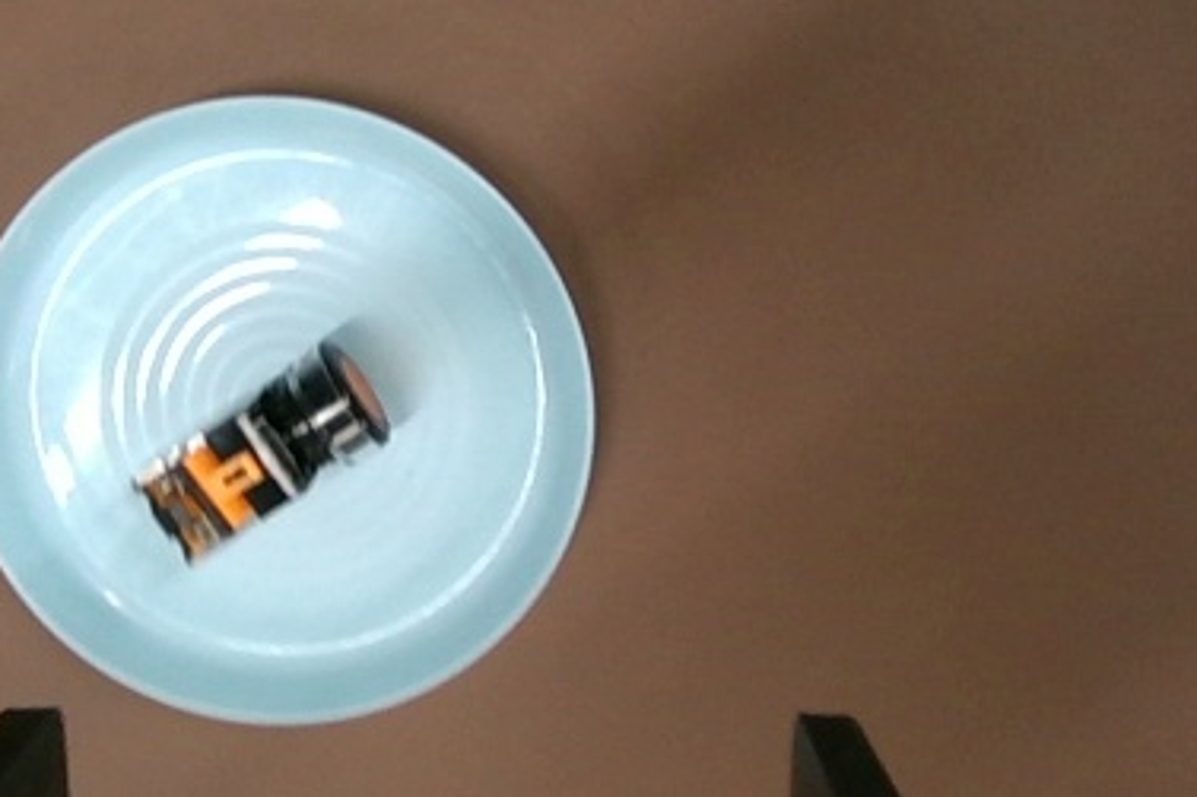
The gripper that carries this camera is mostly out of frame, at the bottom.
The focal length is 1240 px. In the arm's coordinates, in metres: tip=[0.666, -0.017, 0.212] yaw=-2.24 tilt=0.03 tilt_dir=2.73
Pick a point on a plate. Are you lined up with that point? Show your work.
Plate: pixel (227, 236)
Spot straight below the gripper: (470, 443)
Offset right in the image ≈ -0.070 m
Offset up in the image ≈ 0.063 m
Image right, in the arm's axes = (cos(yaw), sin(yaw)) = (cos(-2.24), sin(-2.24)) = (-0.620, -0.784)
Image up, in the arm's axes = (-sin(yaw), cos(yaw)) = (0.784, -0.620)
Move = offset right × image right + offset up × image up = -0.070 × (-0.620, -0.784) + 0.063 × (0.784, -0.620) = (0.093, 0.016) m
New position = tip + move = (0.666, -0.017) + (0.093, 0.016) = (0.759, -0.001) m
Length of the move = √(0.093² + 0.016²) = 0.094 m
Lined up (within 0.02 m)? 0.094 ≥ 0.02, so no
